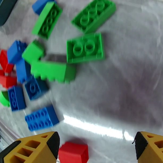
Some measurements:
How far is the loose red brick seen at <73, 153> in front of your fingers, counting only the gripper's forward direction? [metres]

0.015 meters

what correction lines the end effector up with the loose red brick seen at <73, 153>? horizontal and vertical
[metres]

0.033 meters left / 0.064 meters down

